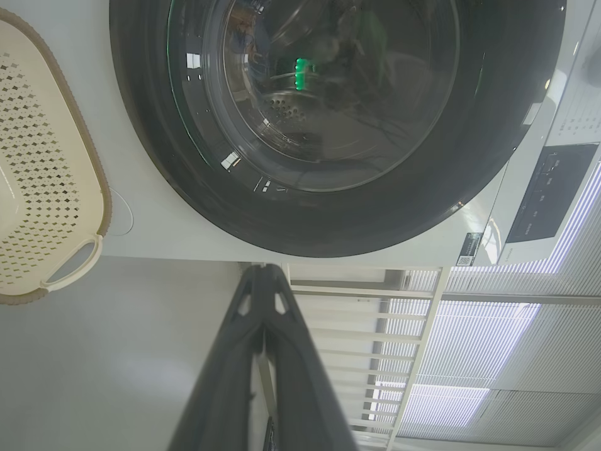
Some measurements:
Prompt: The spot at (x=72, y=184) — depth? Round it. Reply in plain English.
Response: 16 in or so.

Prompt: Estimate the real-world distance between the spot at (x=425, y=192) and the spot at (x=413, y=230). Round it. Reply in plain English.
Response: Best guess: 2 in.

Prompt: Assess if the spot at (x=530, y=175) is at a larger distance from the camera than the spot at (x=184, y=214).
Response: no

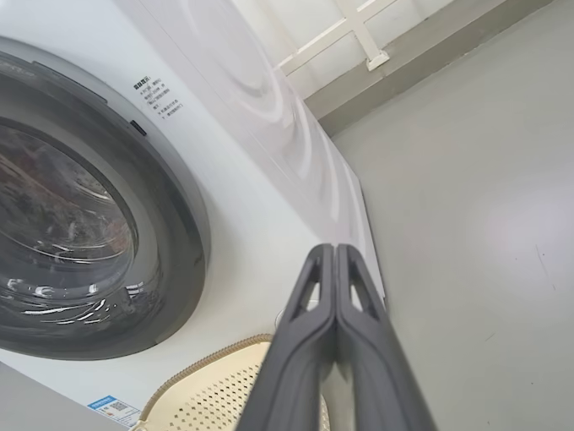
Prompt: The spot at (x=531, y=13) — depth? Round it. Reply in plain English.
Response: 42 in or so.

Prompt: Estimate the real-world distance between the spot at (x=230, y=237) and the spot at (x=481, y=239). Round it. Reply in plain English.
Response: Best guess: 16 in.

Prompt: Assess if the spot at (x=490, y=220) is at a larger distance from the camera than the spot at (x=338, y=5).
Response: no

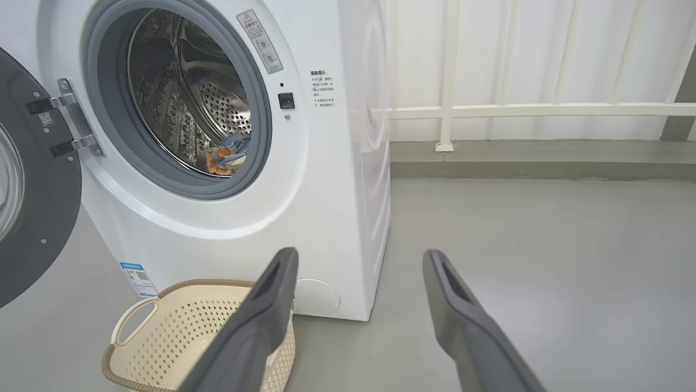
Prompt: The spot at (x=667, y=102) — depth? Round it. Reply in plain English.
Response: 42 in or so.

Prompt: Estimate the real-world distance between the spot at (x=327, y=158) and the spot at (x=179, y=184). Round it. Reply in plain English.
Response: Best guess: 12 in.

Prompt: Assess if the spot at (x=658, y=28) is at a larger distance from the camera than the spot at (x=179, y=184).
Response: yes

